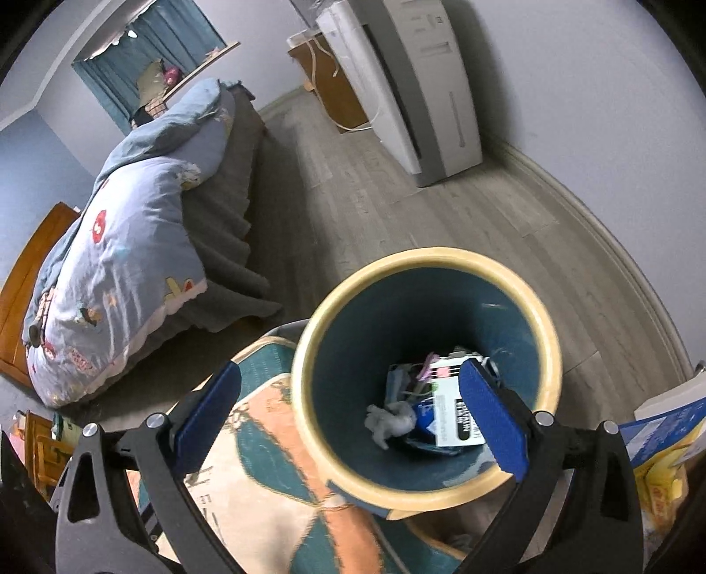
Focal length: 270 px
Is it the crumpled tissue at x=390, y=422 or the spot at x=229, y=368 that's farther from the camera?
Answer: The crumpled tissue at x=390, y=422
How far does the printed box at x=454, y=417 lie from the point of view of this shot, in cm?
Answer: 31.9 cm
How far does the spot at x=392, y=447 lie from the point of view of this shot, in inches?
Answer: 13.0 in
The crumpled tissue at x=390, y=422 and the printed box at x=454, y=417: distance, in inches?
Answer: 3.5 in
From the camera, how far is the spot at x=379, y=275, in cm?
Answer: 30.1 cm
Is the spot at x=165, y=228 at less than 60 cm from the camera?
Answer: Yes
